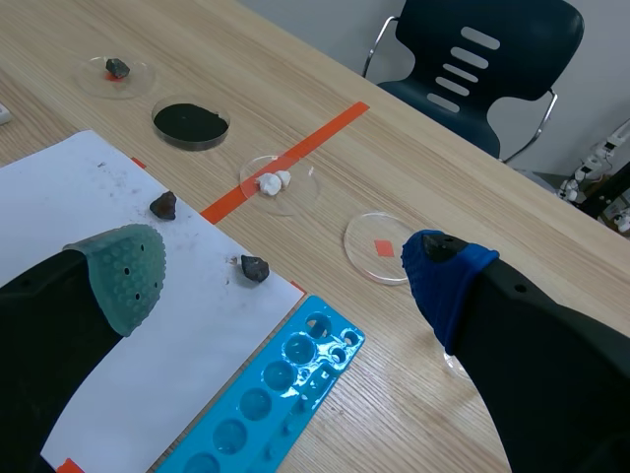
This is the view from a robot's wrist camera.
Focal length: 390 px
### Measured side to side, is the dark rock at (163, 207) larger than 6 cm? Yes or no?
no

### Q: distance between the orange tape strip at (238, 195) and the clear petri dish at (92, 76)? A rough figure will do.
Looks like 26 cm.

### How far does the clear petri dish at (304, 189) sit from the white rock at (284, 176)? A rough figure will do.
roughly 3 cm

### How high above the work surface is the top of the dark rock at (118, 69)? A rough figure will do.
It reaches 2 cm.

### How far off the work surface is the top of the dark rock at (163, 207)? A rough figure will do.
It reaches 2 cm.

